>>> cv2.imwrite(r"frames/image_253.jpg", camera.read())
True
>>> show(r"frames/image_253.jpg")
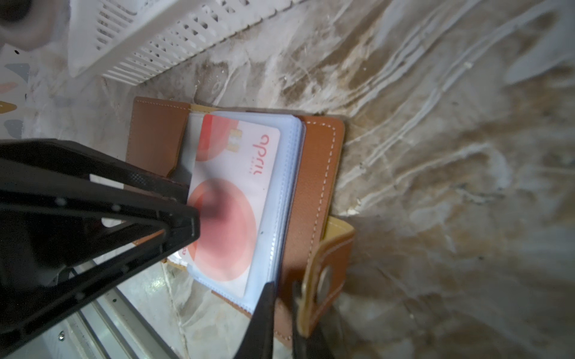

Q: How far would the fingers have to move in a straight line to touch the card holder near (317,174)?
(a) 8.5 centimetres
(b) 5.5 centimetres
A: b
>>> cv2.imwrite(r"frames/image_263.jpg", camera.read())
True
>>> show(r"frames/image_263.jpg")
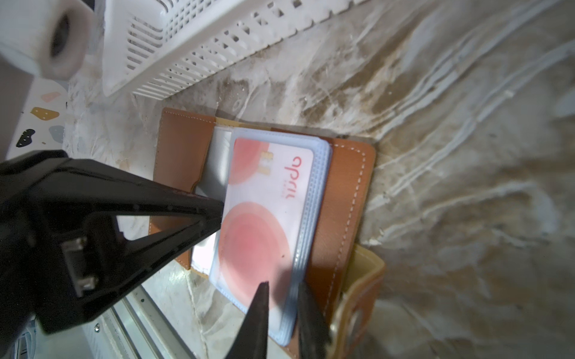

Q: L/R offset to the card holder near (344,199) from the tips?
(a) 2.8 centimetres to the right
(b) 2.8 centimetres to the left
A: a
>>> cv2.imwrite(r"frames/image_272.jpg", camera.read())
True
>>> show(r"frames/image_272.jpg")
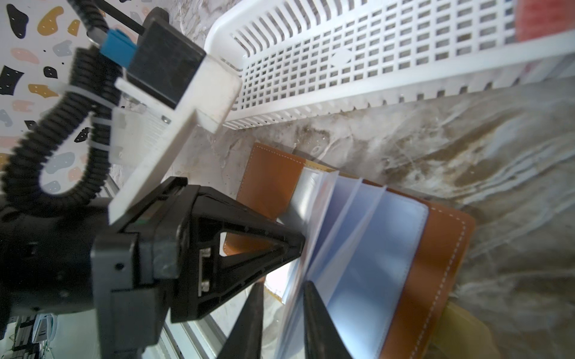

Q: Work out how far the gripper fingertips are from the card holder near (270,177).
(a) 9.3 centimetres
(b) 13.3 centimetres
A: a
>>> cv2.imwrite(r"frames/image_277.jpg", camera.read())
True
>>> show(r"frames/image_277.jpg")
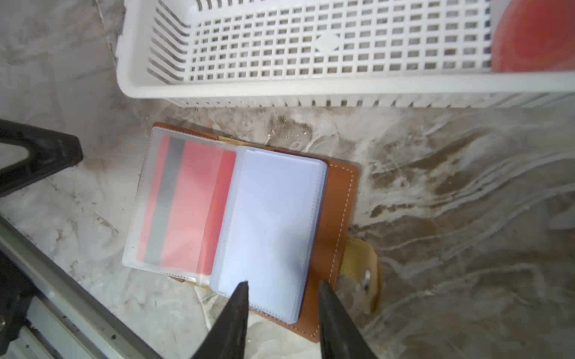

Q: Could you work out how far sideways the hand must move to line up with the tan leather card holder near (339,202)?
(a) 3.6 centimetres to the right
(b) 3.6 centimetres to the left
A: a
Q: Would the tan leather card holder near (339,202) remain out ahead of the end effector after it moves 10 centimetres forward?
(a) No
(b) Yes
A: a
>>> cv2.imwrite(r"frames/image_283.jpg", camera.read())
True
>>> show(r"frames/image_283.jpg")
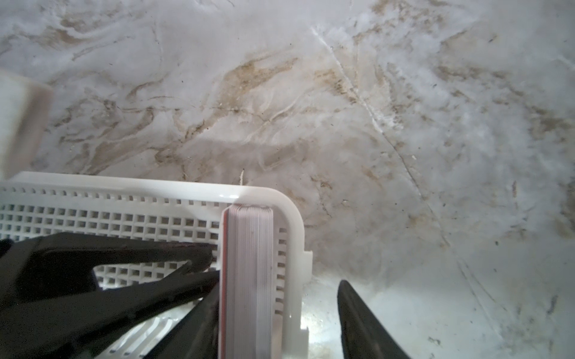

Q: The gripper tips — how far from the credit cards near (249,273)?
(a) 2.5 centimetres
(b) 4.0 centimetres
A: a
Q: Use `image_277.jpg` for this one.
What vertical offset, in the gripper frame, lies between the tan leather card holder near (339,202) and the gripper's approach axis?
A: 1.9 centimetres up
